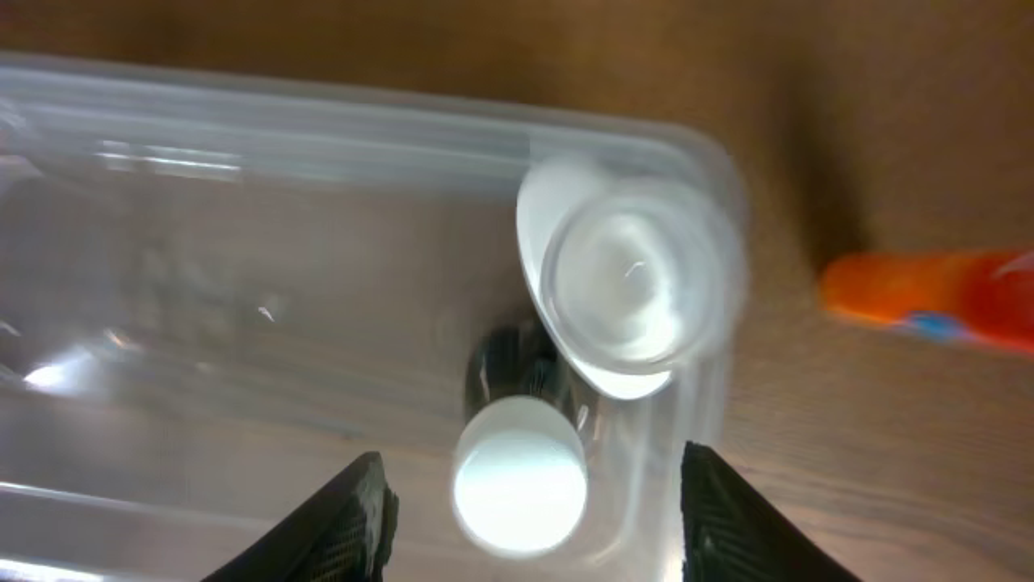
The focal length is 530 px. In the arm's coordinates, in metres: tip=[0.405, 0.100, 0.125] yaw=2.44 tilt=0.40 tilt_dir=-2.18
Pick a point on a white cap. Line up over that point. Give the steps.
White cap: pixel (519, 469)
Spot straight below the gripper: (516, 441)
Error right in the image ≈ 0.000 m
Error up in the image ≈ -0.006 m
Image right, in the arm's axes = (cos(yaw), sin(yaw)) = (cos(2.44), sin(2.44)) = (-0.764, 0.645)
Image up, in the arm's axes = (-sin(yaw), cos(yaw)) = (-0.645, -0.764)
Move = error right · image right + error up · image up = 0.000 · (-0.764, 0.645) + (-0.006) · (-0.645, -0.764) = (0.004, 0.005) m
New position = tip + move = (0.405, 0.100) + (0.004, 0.005) = (0.409, 0.105) m
Distance to move = √(0.004² + 0.005²) = 0.006 m
Lined up before moving (within 0.02 m)? 0.006 < 0.02, so yes
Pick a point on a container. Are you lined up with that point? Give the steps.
Container: pixel (260, 264)
Spot straight below the gripper: (516, 441)
Error right in the image ≈ -0.119 m
Error up in the image ≈ 0.041 m
Image right, in the arm's axes = (cos(yaw), sin(yaw)) = (cos(2.44), sin(2.44)) = (-0.764, 0.645)
Image up, in the arm's axes = (-sin(yaw), cos(yaw)) = (-0.645, -0.764)
Move = error right · image right + error up · image up = -0.119 · (-0.764, 0.645) + 0.041 · (-0.645, -0.764) = (0.064, -0.108) m
New position = tip + move = (0.405, 0.100) + (0.064, -0.108) = (0.469, -0.008) m
Distance to move = √(0.064² + (-0.108)²) = 0.126 m
Lined up (within 0.02 m)? 0.126 ≥ 0.02, so no
